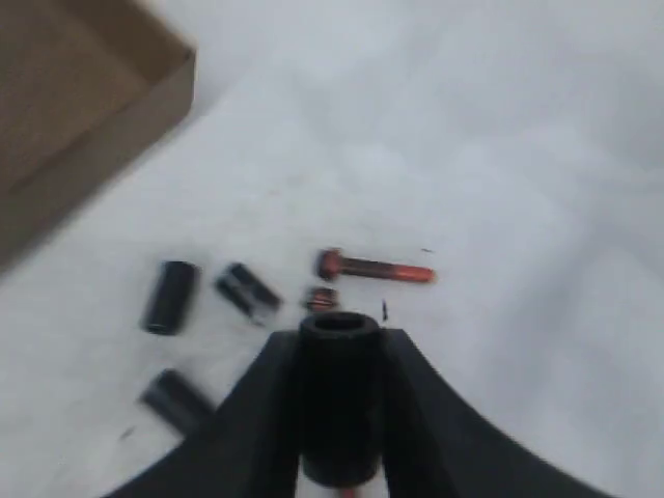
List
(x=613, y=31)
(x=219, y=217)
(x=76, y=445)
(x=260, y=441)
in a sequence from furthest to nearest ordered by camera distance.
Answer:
(x=613, y=31), (x=219, y=217), (x=76, y=445), (x=260, y=441)

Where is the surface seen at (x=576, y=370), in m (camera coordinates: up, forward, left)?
(-0.086, 0.309, -0.146)

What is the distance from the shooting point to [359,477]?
0.108 metres

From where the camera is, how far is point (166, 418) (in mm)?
229

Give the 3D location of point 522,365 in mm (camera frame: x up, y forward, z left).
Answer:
(-81, 299, -110)

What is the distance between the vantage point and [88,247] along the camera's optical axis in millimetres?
246

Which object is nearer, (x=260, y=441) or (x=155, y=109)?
(x=260, y=441)

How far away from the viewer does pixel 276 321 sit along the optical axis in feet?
0.862

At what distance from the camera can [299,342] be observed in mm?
109

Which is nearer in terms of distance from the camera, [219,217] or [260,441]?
[260,441]

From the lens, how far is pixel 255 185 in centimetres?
28.1

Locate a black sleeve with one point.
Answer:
(337, 410)

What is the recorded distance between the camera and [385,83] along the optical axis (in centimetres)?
32.6

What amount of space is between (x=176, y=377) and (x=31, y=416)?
0.060m

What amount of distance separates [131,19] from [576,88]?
0.303 meters

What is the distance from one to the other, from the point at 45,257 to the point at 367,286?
0.160 metres

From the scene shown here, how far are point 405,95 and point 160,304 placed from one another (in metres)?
0.197

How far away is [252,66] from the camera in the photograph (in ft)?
0.982
